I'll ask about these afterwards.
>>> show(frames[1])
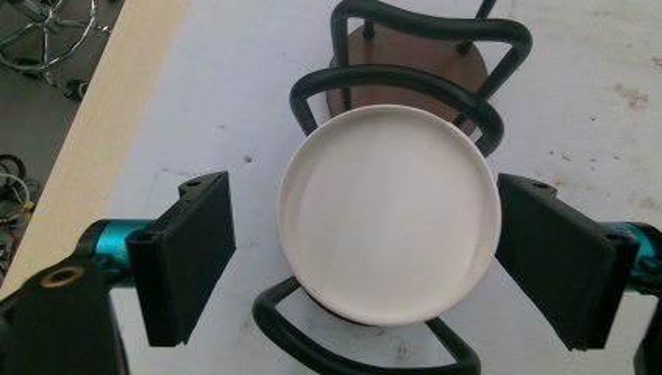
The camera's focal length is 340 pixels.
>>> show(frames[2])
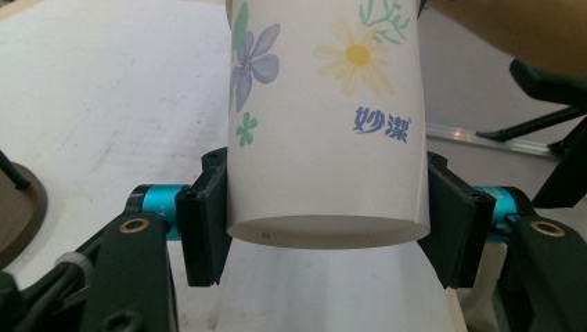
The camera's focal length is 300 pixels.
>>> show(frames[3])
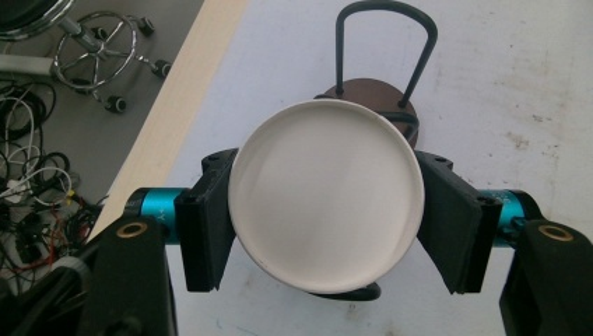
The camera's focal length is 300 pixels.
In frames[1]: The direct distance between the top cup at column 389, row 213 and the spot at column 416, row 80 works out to 4.1 centimeters.
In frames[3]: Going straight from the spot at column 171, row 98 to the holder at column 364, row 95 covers 24.0 centimeters.
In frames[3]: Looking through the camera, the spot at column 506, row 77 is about 30.6 centimeters away.
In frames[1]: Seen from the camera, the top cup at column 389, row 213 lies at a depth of 8.8 centimeters.
